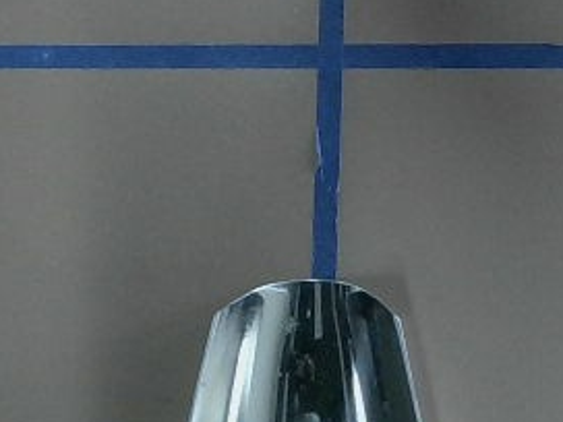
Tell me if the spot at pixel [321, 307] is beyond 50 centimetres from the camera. No.
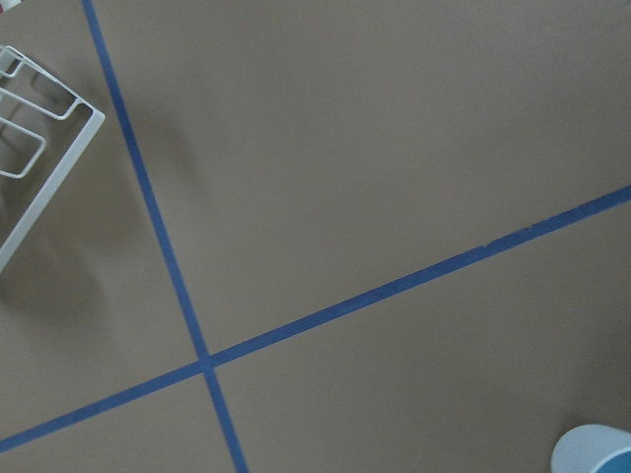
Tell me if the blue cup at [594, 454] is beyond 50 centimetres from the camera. No.
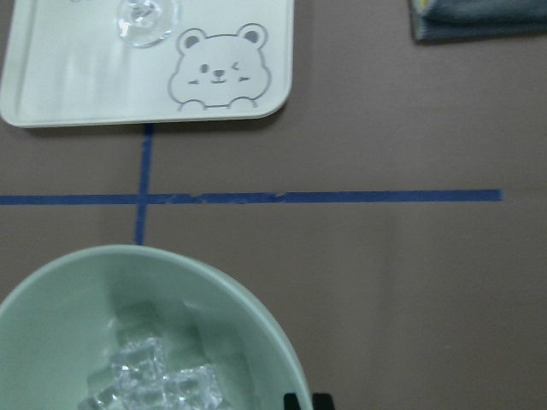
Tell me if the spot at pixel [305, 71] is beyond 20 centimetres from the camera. Yes.
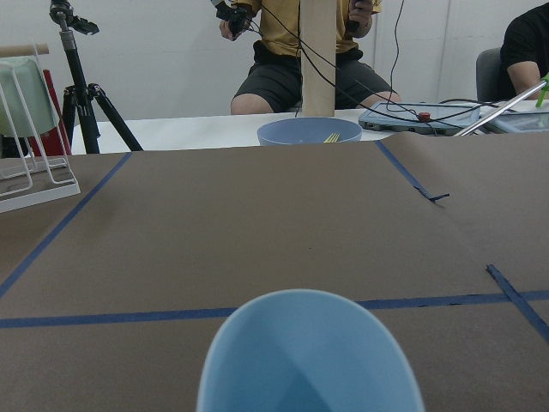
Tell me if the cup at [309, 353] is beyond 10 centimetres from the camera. Yes.
